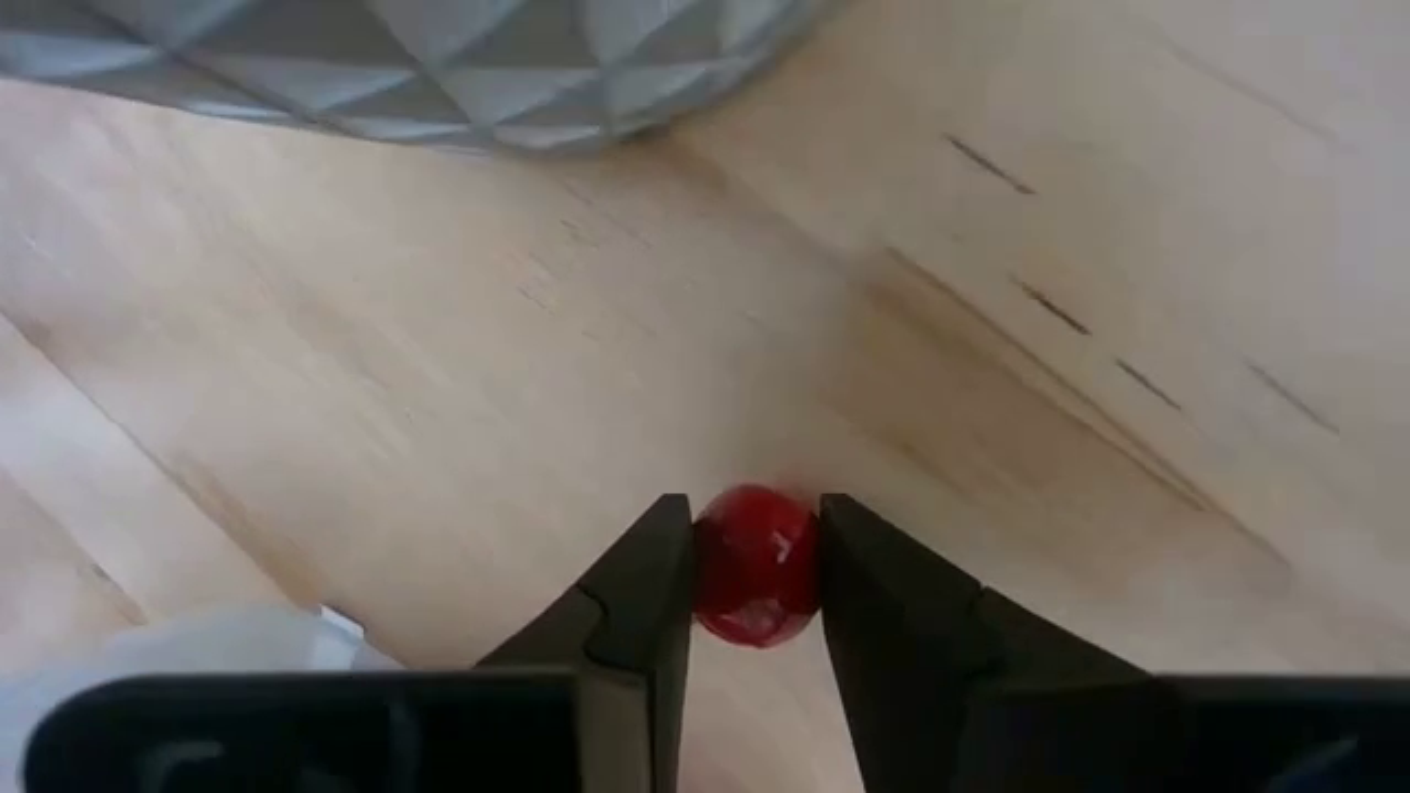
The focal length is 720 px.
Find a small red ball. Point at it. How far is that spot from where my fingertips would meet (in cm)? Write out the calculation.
Where the fingertips would meet: pixel (771, 523), depth ≈ 10.9 cm
Small red ball: pixel (756, 565), depth ≈ 10.1 cm
Forward = object depth - fingertip depth = 10.1 - 10.9 = -0.8 cm
Right of the fingertips ≈ -0.3 cm
Down from the fingertips ≈ 0.4 cm
Distance = √(forward² + right² + down²) = √((-0.8)² + (-0.3)² + 0.4²) = 0.9 cm
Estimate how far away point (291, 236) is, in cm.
14.9
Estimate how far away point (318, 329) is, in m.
0.151
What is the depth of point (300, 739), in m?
0.035
